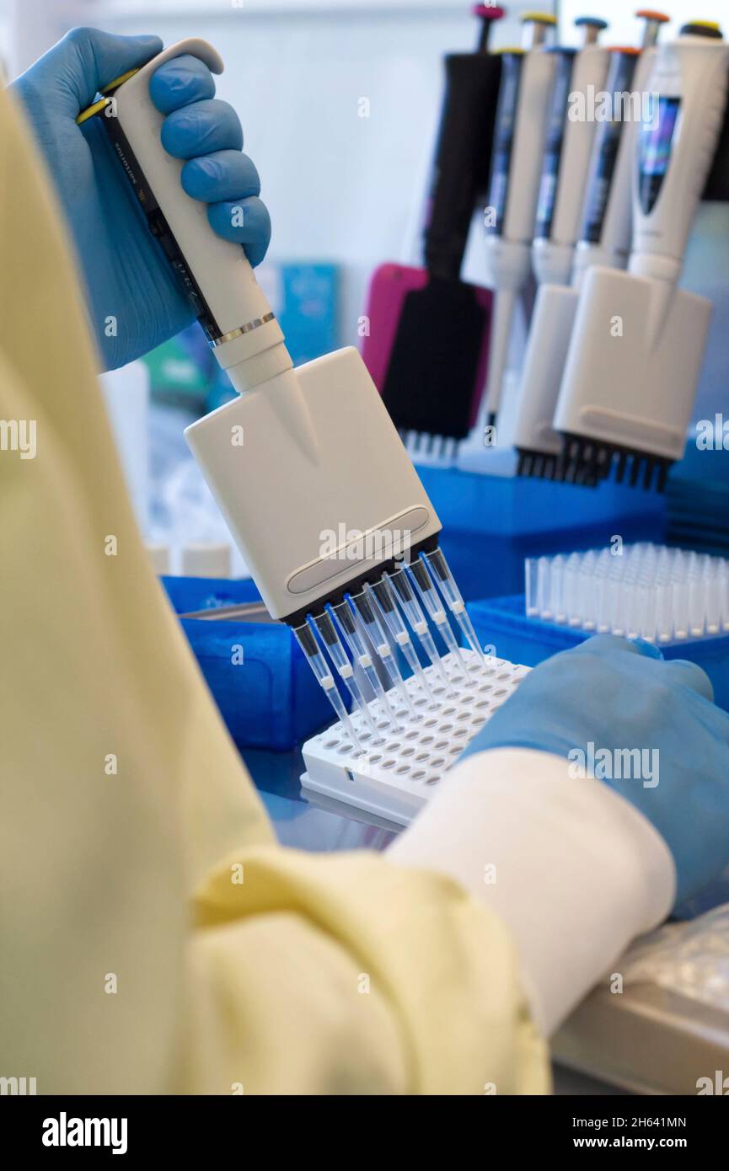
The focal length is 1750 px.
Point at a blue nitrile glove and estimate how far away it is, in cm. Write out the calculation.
Pixel: (109, 195)
Edges: (109, 33), (165, 339)
Span in pixels = √((165 − 109)² + (339 − 33)²) = 311 px
True span ≈ 14.2 cm
Depth = focal length × true span / span in pixels = 1750 × 14.2 / 311 = 79.9 cm
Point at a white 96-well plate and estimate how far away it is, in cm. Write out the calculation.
Pixel: (414, 741)
Edges: (323, 795), (527, 666)
Span in pixels = √((527 − 323)² + (795 − 666)²) = 241 px
True span ≈ 10.6 cm
Depth = focal length × true span / span in pixels = 1750 × 10.6 / 241 = 77.0 cm
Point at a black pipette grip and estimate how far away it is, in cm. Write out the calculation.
Pixel: (461, 157)
Edges: (440, 274), (486, 9)
Span in pixels = √((486 − 440)² + (274 − 9)²) = 269 px
True span ≈ 17.4 cm
Depth = focal length × true span / span in pixels = 1750 × 17.4 / 269 = 113.2 cm
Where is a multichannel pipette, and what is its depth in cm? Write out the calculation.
Pixel: (278, 405)
Edges: (128, 77), (348, 681)
Span in pixels = √((348 − 128)² + (681 − 77)²) = 643 px
True span ≈ 28.0 cm
Depth = focal length × true span / span in pixels = 1750 × 28.0 / 643 = 76.2 cm
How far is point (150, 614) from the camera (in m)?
0.52
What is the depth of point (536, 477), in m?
1.05
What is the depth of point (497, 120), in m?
1.11
